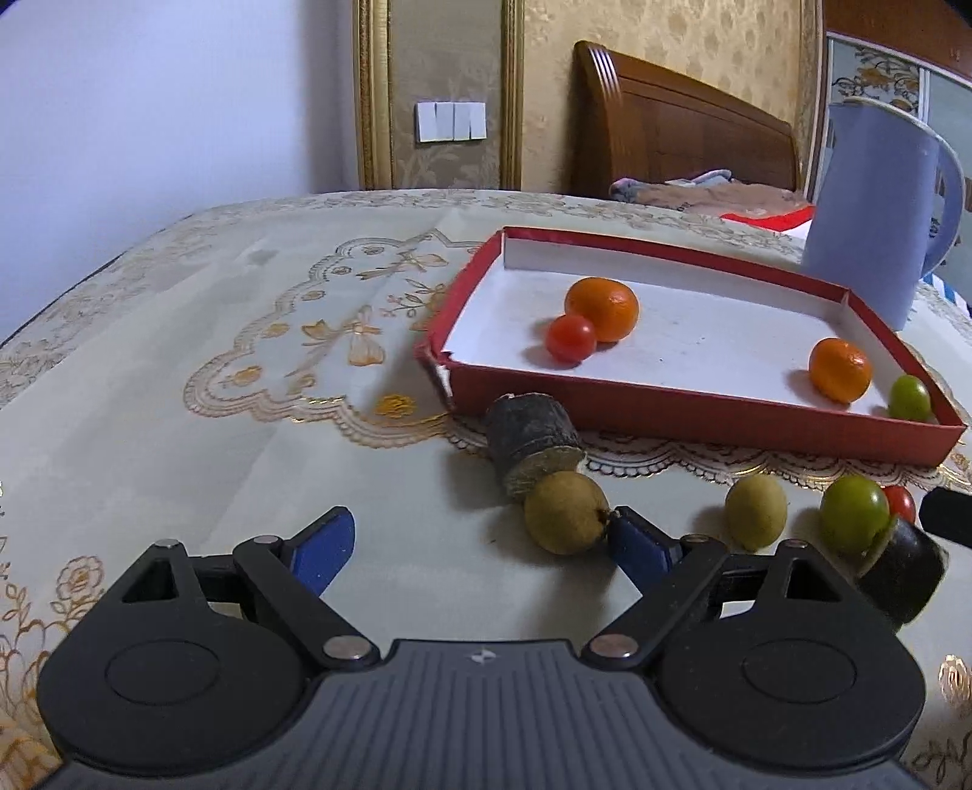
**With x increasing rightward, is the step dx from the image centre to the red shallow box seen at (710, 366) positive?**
Yes

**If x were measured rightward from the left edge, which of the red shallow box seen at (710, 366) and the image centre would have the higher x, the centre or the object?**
The object

